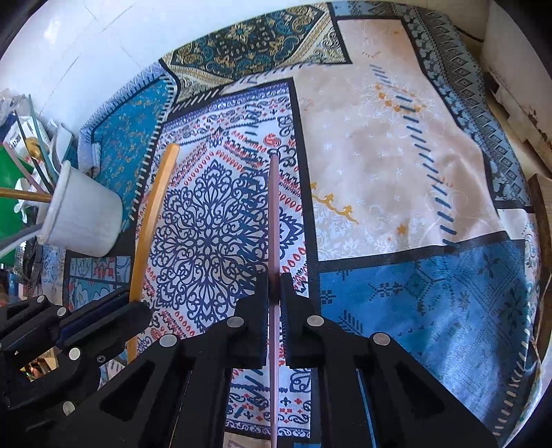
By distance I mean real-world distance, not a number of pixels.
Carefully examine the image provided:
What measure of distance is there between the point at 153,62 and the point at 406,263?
0.392m

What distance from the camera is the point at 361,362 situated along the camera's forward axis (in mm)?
61

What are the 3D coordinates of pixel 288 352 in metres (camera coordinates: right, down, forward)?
(0.007, 0.045, 0.067)

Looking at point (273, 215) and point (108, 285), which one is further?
point (108, 285)

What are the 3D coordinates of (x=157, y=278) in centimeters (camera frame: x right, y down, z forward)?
(-10.0, 4.5, 16.6)

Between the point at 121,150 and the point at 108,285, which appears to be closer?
the point at 108,285

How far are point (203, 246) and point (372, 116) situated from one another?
17.9 cm

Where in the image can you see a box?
(16, 138)

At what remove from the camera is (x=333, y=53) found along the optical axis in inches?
7.46

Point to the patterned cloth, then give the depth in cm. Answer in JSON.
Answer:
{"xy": [380, 172], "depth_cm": 13.7}

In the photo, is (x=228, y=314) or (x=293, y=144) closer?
(x=228, y=314)

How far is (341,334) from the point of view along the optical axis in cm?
7.0

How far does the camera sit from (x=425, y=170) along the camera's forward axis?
0.414 feet

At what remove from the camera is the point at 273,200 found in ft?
0.448

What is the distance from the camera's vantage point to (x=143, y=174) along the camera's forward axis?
21.2cm

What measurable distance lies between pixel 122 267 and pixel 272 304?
168 mm

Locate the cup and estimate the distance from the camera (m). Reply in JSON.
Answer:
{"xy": [86, 214], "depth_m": 0.154}

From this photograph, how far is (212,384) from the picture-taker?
0.158 feet

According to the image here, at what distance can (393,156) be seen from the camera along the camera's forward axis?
0.449 ft

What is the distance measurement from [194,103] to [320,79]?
157 millimetres
